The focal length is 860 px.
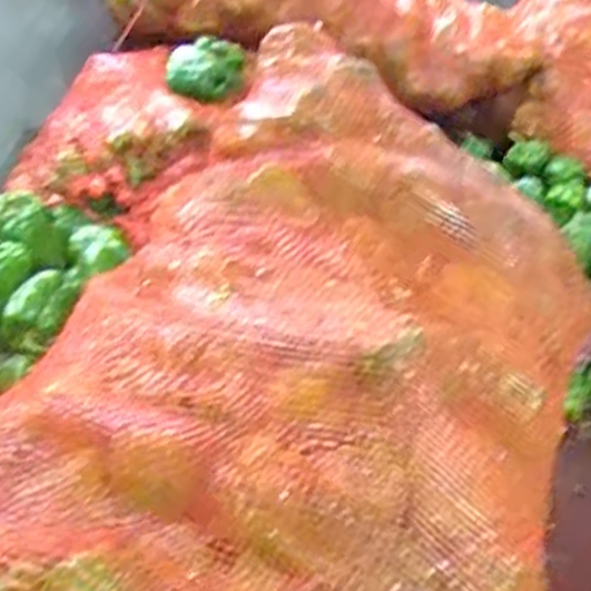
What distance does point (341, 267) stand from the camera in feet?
2.410

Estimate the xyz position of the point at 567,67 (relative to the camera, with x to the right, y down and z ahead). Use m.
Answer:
(0.471, -0.396, 1.508)

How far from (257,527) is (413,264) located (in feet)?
0.874

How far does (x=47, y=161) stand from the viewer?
113.8cm

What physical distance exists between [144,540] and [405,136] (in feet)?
1.542

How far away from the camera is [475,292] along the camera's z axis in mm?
769

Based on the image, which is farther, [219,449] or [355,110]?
[355,110]

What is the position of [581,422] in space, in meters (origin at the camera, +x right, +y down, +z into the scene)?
(0.320, 0.142, 0.975)

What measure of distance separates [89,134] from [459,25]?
73.4 cm

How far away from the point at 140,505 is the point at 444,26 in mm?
1120

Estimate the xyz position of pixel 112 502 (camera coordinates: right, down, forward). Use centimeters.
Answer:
(-14.0, 15.9, 65.3)

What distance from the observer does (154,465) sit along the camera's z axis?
26.00 inches

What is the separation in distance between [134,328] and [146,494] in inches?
6.04

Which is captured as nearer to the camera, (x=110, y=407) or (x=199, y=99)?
(x=110, y=407)

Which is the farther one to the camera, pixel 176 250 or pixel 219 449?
pixel 176 250

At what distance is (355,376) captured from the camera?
25.44 inches

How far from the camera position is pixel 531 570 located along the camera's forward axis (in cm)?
61.9

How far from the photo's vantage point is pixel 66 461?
26.85 inches

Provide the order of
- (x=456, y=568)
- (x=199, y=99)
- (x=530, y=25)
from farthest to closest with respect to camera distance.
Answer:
1. (x=530, y=25)
2. (x=199, y=99)
3. (x=456, y=568)

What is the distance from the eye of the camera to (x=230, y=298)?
0.729 m

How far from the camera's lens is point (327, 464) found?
2.063 feet

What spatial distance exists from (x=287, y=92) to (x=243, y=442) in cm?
38.8

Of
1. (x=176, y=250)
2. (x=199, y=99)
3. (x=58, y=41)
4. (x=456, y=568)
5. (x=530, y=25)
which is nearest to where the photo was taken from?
(x=456, y=568)
